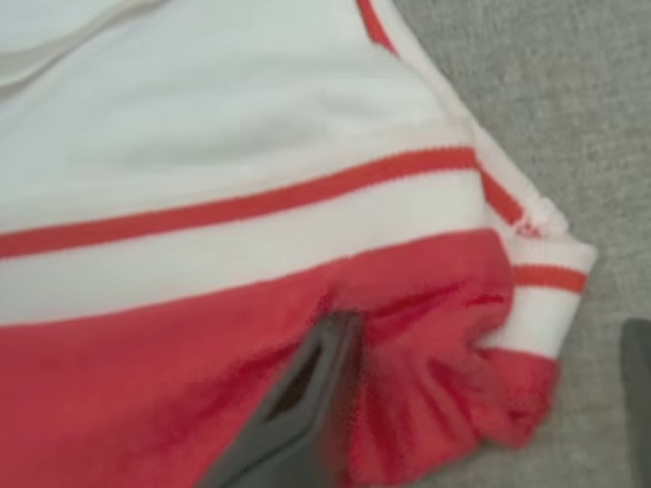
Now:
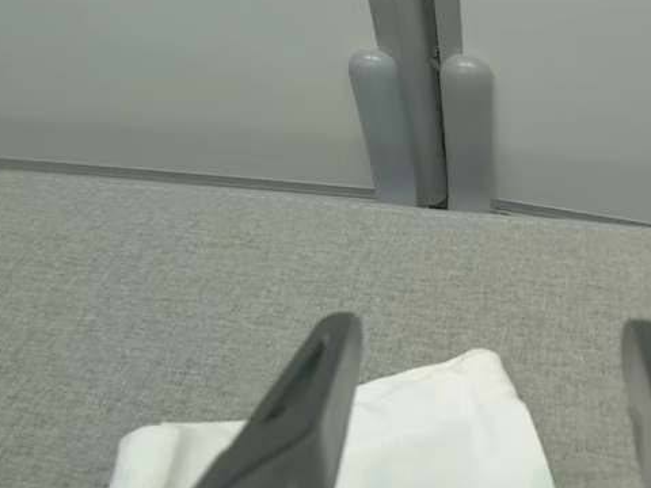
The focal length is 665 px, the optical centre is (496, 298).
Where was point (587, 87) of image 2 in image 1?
out of view
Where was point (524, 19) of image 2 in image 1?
out of view
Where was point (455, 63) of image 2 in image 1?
out of view
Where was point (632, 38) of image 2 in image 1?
out of view
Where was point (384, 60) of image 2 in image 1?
out of view
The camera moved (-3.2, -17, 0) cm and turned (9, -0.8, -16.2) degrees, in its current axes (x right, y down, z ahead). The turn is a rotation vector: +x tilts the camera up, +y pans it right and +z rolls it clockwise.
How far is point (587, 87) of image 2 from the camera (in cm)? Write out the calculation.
Match in image 1: out of view, so can't triangulate
Depth: about 48.9 cm
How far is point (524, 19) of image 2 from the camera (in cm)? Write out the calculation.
Match in image 1: out of view, so can't triangulate
Depth: about 45.1 cm
